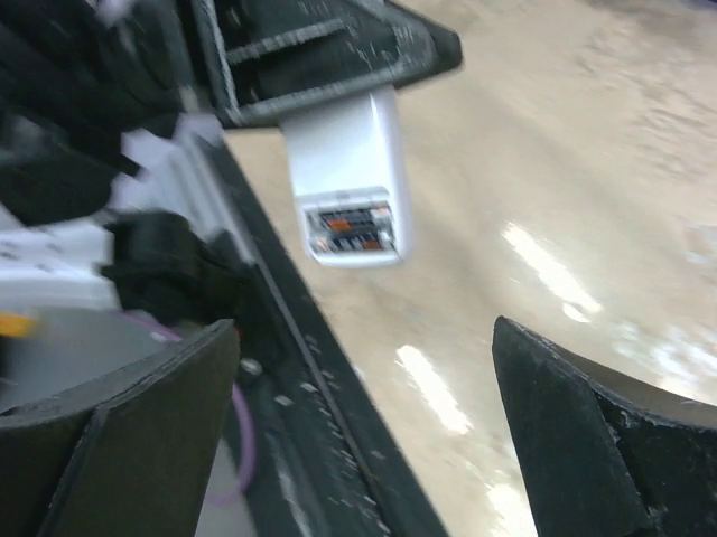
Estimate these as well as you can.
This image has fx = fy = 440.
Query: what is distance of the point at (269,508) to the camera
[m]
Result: 0.375
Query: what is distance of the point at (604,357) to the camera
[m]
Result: 0.301
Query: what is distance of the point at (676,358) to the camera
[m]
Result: 0.281
